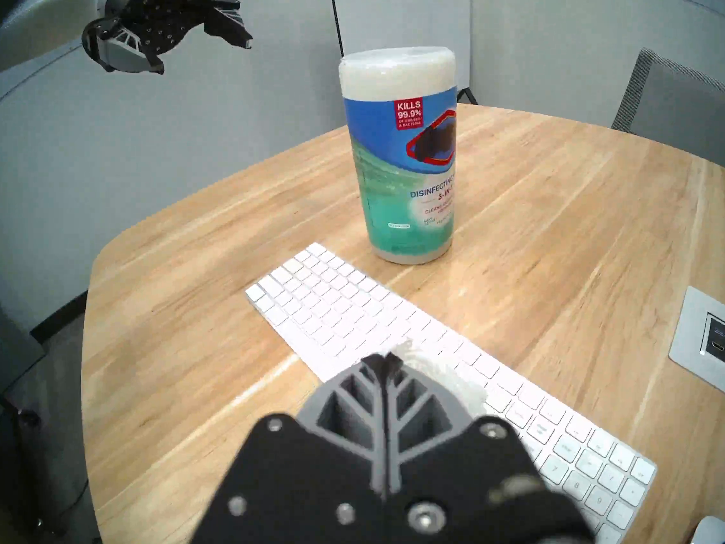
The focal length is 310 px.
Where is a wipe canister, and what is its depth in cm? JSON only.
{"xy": [399, 93], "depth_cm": 23.8}
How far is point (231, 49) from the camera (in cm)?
144.7
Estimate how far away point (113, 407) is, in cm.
27.1
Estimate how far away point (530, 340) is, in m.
0.281
